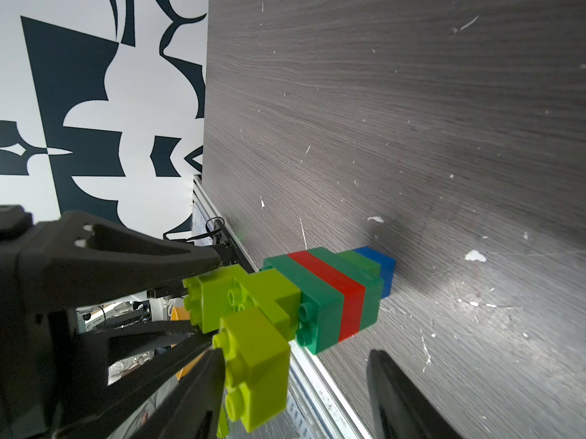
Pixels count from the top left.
Straight-line range from the fingertips to the toy blocks at [326, 301]: 0.047 m.
